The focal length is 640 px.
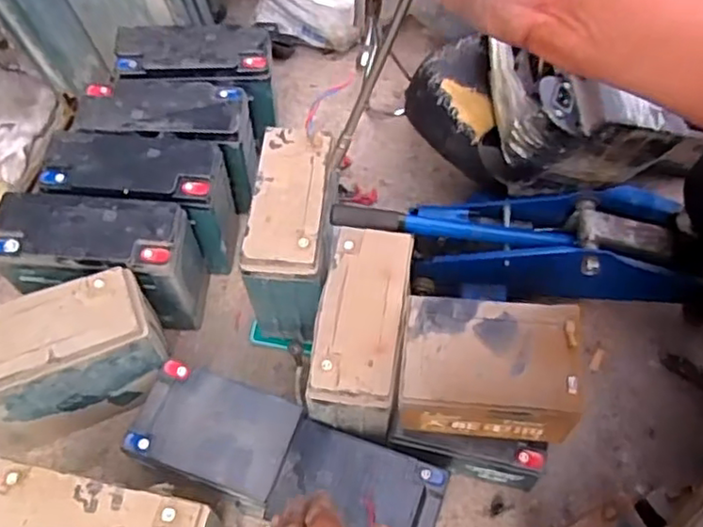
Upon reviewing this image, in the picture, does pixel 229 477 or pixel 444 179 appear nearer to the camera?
pixel 229 477

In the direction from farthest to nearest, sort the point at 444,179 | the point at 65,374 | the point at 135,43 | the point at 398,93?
the point at 398,93
the point at 444,179
the point at 135,43
the point at 65,374

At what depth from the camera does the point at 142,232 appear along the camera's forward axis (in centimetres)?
64.2

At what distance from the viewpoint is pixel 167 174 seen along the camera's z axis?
0.677m

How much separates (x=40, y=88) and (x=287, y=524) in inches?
29.53

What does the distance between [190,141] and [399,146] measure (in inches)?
12.77

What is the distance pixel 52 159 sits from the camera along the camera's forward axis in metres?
0.685

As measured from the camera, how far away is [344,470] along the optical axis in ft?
1.958

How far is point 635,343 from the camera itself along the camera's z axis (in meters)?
0.728

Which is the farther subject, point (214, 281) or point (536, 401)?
point (214, 281)

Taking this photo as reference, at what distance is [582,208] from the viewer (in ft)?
2.264

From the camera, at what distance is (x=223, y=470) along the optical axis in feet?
1.972

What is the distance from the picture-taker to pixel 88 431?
0.709 metres

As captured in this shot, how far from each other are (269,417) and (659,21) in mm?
468

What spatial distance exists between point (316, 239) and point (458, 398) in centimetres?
21.0

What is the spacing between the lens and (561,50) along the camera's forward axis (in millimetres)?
372

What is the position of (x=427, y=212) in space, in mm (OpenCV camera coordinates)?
(82, -55, 681)

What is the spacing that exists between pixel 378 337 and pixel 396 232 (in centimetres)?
11.9

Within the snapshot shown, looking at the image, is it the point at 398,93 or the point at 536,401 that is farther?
the point at 398,93

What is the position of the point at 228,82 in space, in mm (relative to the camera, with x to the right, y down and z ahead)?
(-142, -210, 751)

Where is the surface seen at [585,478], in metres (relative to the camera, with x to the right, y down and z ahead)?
(0.249, 0.229, 0.668)

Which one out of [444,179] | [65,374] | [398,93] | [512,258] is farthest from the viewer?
[398,93]

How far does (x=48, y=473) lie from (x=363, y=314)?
290 millimetres
